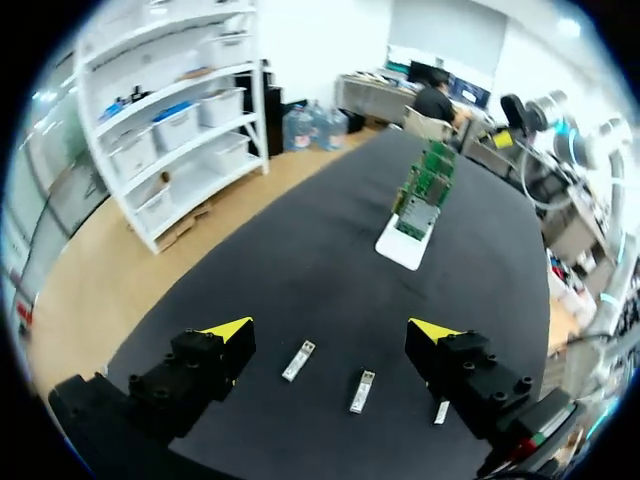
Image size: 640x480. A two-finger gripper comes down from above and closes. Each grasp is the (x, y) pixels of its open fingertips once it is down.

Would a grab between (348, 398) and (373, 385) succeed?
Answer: No

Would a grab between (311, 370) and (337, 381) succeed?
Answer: No

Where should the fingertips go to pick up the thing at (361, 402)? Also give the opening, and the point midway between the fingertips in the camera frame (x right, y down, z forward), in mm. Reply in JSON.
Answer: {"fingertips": [[347, 388], [374, 395]], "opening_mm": 36, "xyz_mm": [38, 181, 210]}

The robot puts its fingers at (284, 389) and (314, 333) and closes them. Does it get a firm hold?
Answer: Yes

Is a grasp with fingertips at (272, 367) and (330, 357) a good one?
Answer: No

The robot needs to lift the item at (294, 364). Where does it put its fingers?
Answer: [[282, 386], [315, 335]]

